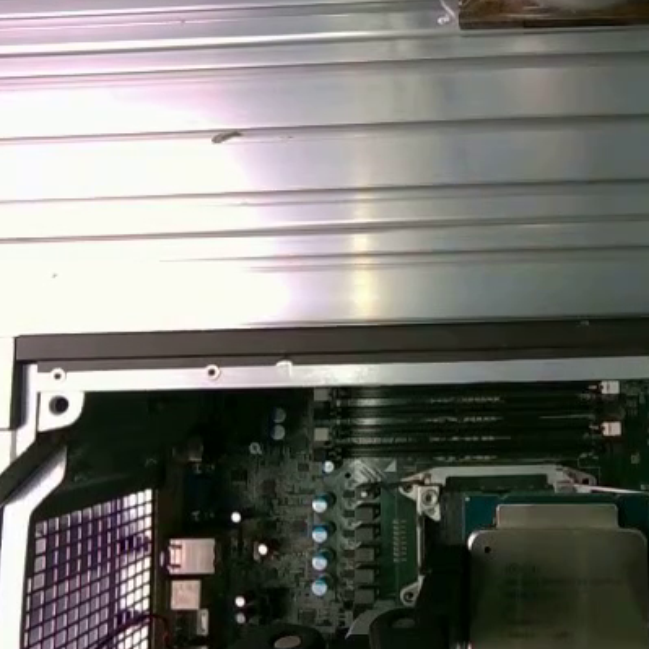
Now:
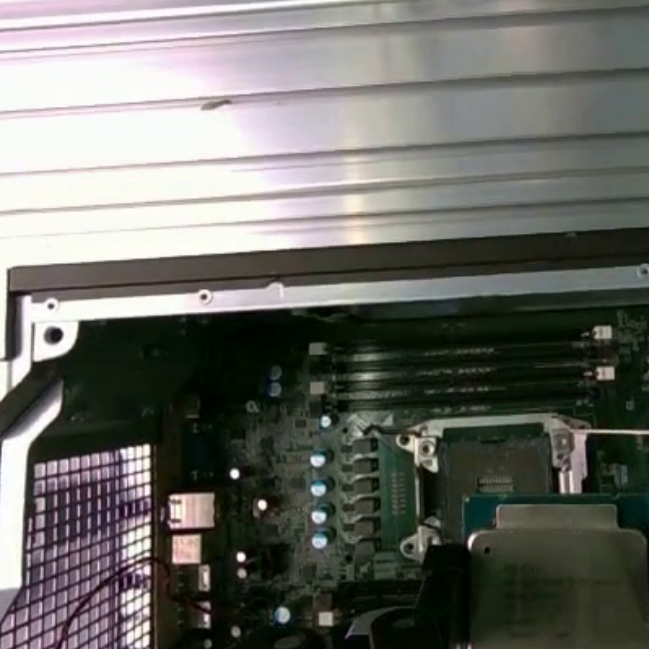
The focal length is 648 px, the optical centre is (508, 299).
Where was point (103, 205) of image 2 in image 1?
[110, 235]
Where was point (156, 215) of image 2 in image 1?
[164, 247]
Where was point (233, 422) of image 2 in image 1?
[235, 463]
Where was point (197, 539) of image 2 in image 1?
[196, 584]
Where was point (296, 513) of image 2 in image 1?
[297, 557]
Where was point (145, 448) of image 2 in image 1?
[147, 493]
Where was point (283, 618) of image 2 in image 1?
out of view
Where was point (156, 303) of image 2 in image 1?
[164, 377]
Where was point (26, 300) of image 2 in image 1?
[32, 369]
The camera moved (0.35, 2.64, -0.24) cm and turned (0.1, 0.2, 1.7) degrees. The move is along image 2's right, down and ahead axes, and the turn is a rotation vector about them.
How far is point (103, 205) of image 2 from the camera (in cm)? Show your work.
In image 1: (110, 235)
Lens distortion: small
Without the rotation = (110, 235) rotated by (-0.1, -0.2, -1.7) degrees = (105, 248)
Parallax in y = 248 − 205 = 43 px
Pixels from centre = 248 − 299 = -51 px
Depth = (focal length × move down − pixels from centre × move ahead) / parallax = (648 × 2.64 − (-51) × (-0.24)) / 43 = (1710.72 − 12.24) / 43 = 1698.48 / 43 = 39.5 cm
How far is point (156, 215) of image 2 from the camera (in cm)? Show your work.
In image 1: (164, 247)
Lens distortion: small
Without the rotation = (164, 247) rotated by (-0.1, -0.2, -1.7) degrees = (160, 258)
Parallax in y = 258 − 215 = 43 px
Pixels from centre = 258 − 299 = -41 px
Depth = (focal length × move down − pixels from centre × move ahead) / parallax = (648 × 2.64 − (-41) × (-0.24)) / 43 = (1710.72 − 9.84) / 43 = 1700.88 / 43 = 39.6 cm
